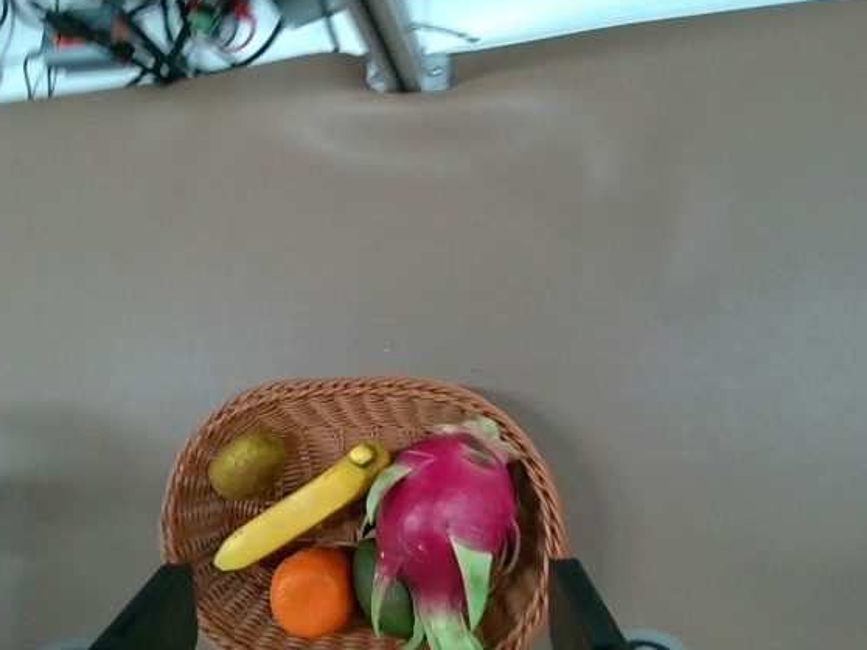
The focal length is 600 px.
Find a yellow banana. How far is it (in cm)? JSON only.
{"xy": [351, 476], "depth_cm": 50.1}
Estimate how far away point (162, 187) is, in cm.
64.7
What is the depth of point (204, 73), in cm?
65.1
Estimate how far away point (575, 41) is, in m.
0.555
